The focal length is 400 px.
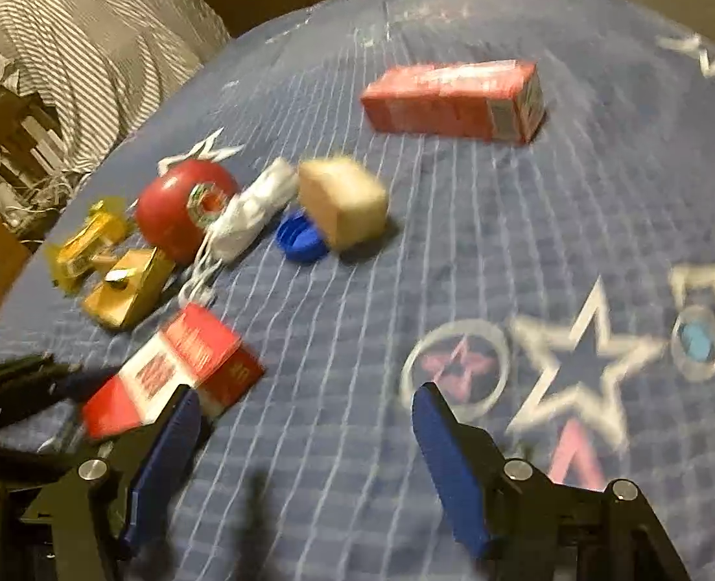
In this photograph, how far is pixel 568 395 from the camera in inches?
4.96

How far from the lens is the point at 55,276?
0.298 metres

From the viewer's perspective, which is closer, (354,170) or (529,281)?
(529,281)

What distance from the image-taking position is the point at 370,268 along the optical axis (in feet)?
0.651

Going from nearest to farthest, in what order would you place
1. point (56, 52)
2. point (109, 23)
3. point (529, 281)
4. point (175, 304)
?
point (529, 281)
point (175, 304)
point (56, 52)
point (109, 23)

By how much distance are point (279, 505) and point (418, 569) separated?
2.24 inches

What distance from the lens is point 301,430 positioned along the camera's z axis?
15.0cm

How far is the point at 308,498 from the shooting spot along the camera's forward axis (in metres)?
0.129

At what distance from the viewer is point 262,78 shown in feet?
1.763

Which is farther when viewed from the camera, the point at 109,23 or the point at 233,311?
the point at 109,23

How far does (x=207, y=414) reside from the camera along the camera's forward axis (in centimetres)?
16.3

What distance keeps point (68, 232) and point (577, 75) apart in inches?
24.16

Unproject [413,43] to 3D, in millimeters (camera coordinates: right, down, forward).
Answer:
(77, -295, 413)

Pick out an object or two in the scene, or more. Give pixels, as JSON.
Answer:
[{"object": "pack", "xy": [177, 374]}]

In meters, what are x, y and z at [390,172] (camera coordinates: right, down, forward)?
(0.022, -0.076, 0.251)

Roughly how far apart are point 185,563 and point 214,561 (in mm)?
15

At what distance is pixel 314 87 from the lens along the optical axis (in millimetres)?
419

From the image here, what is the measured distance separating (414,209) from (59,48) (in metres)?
1.512
